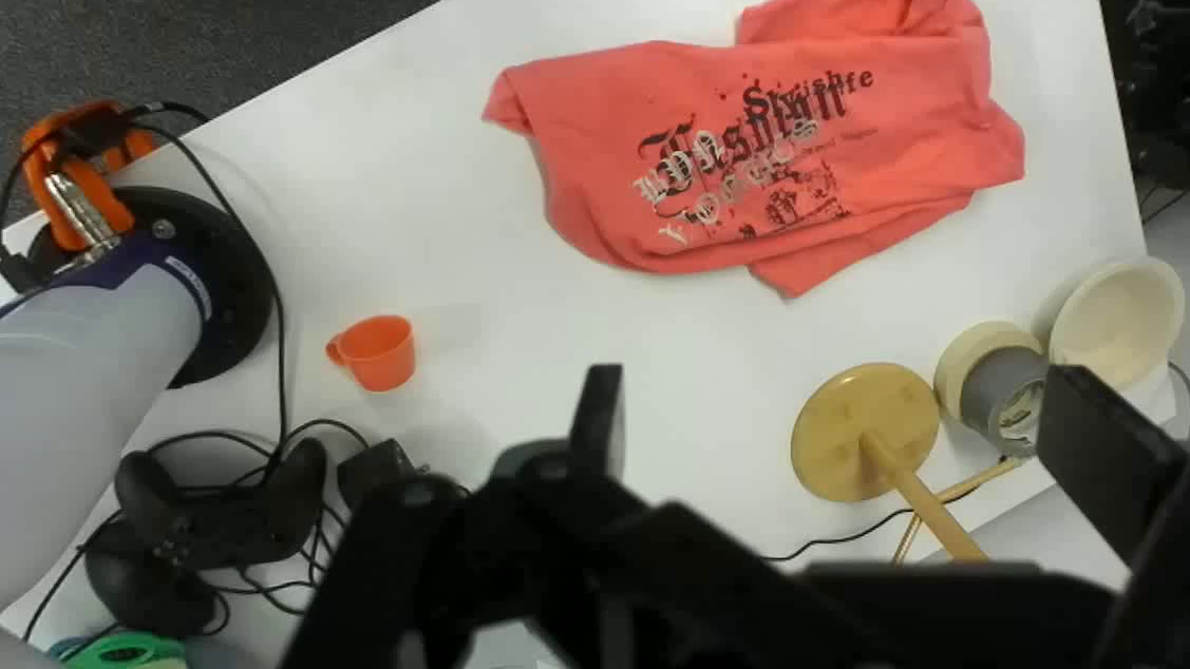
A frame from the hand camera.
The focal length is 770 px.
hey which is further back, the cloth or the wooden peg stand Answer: The wooden peg stand is further.
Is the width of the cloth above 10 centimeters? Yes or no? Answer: Yes.
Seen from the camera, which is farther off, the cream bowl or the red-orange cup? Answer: Farther: the cream bowl
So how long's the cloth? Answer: My estimate is 39.8 centimeters.
